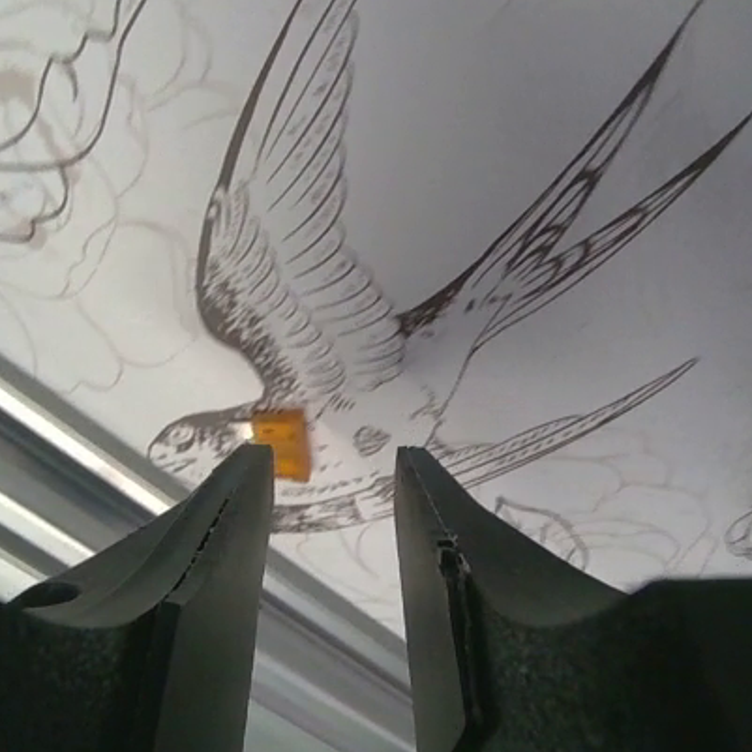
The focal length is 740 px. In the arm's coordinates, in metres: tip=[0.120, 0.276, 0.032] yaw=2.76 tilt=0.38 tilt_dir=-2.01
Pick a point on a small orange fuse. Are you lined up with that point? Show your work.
Small orange fuse: pixel (282, 430)
Where the gripper would land: (317, 397)
Gap right in the picture ≈ -0.009 m
Gap up in the picture ≈ -0.009 m
Picture right, in the arm's axes = (cos(yaw), sin(yaw)) = (cos(2.76), sin(2.76)) = (-0.928, 0.372)
Picture up, in the arm's axes = (-sin(yaw), cos(yaw)) = (-0.372, -0.928)
Move = gap right · picture right + gap up · picture up = -0.009 · (-0.928, 0.372) + (-0.009) · (-0.372, -0.928) = (0.012, 0.005) m
Goal = tip + move = (0.120, 0.276) + (0.012, 0.005) = (0.132, 0.281) m
Length of the move = √(0.012² + 0.005²) = 0.013 m
Lined up (within 0.02 m)? 0.013 < 0.02, so yes
